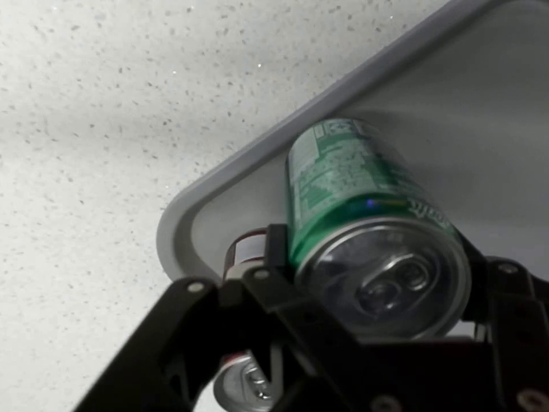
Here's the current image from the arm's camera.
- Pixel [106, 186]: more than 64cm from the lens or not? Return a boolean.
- false
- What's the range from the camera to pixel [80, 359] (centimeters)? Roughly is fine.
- I'd estimate 36cm.
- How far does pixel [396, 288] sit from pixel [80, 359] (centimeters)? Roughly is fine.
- My estimate is 32cm.
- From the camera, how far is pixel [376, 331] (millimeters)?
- It's roughly 141mm from the lens.
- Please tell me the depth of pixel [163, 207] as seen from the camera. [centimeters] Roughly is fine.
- That's 28cm.
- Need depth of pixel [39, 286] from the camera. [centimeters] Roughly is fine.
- Looks like 31cm.
